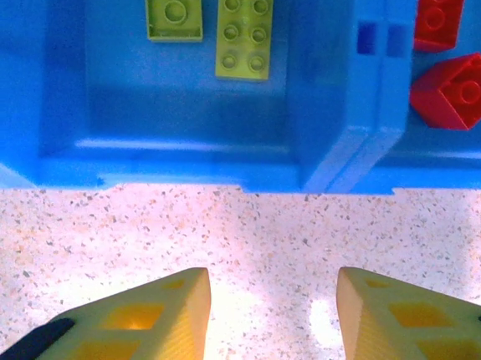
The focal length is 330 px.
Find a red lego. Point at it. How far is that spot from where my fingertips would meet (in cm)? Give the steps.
Where the fingertips would meet: pixel (273, 284), depth ≈ 9.3 cm
Red lego: pixel (460, 88), depth ≈ 18.5 cm
Forward = object depth - fingertip depth = 18.5 - 9.3 = 9.2 cm
Right of the fingertips ≈ 10.8 cm
Down from the fingertips ≈ -7.7 cm
Total distance = √(forward² + right² + down²) = √(9.2² + 10.8² + (-7.7)²) = 16.1 cm
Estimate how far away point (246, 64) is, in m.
0.192
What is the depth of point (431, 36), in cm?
19.8
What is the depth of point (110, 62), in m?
0.200
